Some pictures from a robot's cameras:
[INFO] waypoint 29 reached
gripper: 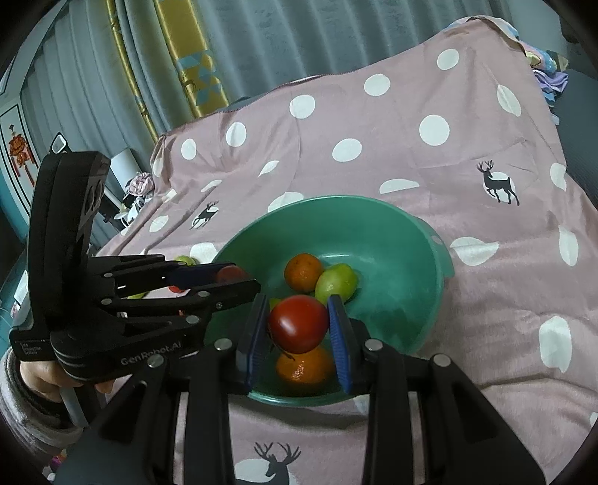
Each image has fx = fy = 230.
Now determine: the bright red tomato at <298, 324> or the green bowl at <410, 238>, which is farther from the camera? the green bowl
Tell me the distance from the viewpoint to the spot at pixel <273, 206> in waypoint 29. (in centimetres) 42.0 cm
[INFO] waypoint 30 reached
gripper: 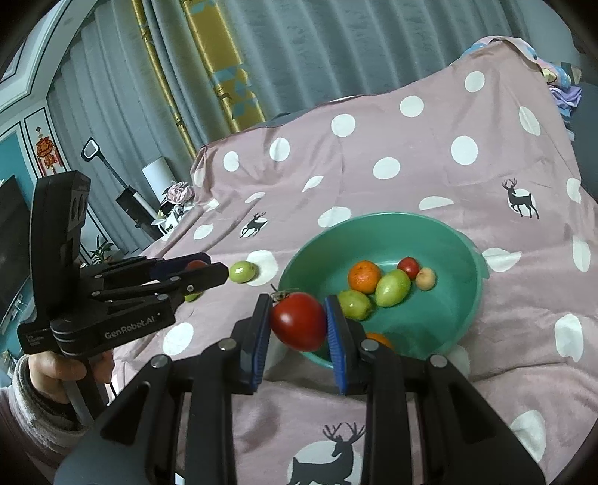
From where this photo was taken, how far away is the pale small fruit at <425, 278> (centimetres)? 24.1 cm
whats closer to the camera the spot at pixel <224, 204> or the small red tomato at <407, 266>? the small red tomato at <407, 266>
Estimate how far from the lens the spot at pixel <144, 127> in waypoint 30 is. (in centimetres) 111.4 cm
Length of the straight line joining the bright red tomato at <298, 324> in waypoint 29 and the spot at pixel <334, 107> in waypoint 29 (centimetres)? 54.2 cm
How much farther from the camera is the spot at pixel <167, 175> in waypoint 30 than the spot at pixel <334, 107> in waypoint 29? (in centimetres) 70.6 cm
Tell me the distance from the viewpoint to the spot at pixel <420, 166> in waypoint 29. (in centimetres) 37.7 cm
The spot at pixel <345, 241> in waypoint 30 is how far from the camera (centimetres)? 30.0 cm
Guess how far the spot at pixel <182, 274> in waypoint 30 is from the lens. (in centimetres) 14.8 cm
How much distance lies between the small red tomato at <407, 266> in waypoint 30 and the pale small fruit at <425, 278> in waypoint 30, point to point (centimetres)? 3.0 cm
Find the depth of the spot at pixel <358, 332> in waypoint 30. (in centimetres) 8.9 cm
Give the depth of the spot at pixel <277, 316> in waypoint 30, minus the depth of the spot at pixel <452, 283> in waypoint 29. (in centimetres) -9.7 cm
